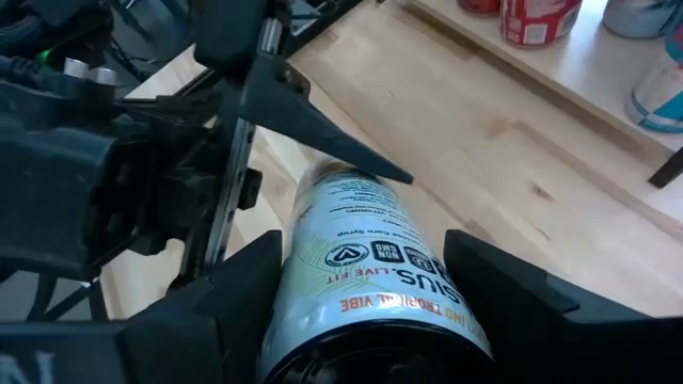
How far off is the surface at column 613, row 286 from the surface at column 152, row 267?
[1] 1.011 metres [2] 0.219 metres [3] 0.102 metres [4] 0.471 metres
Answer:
[4]
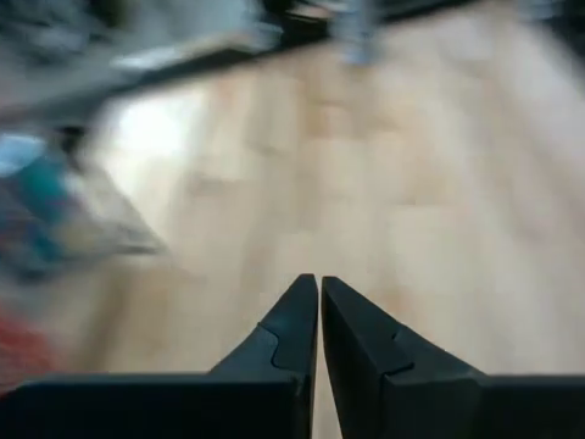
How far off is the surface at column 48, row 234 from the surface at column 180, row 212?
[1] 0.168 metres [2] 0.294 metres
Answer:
[1]
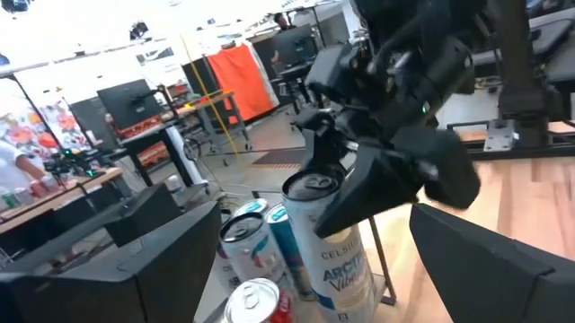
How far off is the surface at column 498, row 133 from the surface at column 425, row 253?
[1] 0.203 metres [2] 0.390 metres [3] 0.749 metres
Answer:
[3]
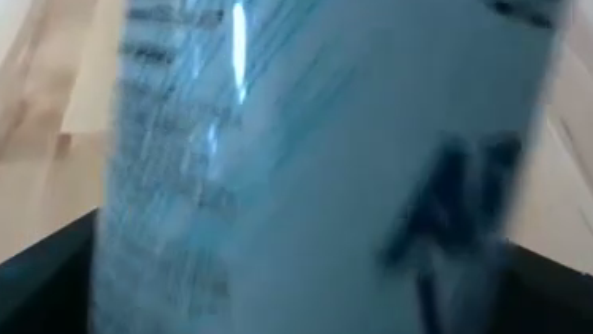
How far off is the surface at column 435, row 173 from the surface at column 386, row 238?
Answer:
0.010 metres.
